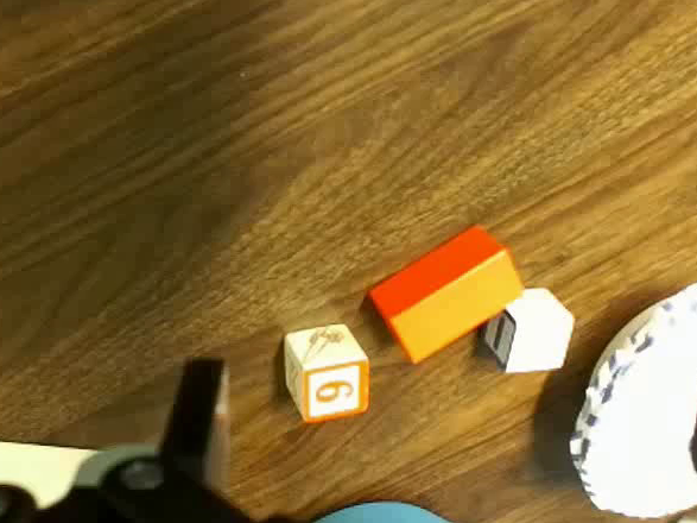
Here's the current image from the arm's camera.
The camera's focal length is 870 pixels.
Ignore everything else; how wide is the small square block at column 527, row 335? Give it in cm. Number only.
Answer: 4.1
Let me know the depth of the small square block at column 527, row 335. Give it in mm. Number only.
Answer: 408
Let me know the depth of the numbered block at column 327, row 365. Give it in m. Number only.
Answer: 0.381
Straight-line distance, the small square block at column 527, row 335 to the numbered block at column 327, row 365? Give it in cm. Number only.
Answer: 9.9
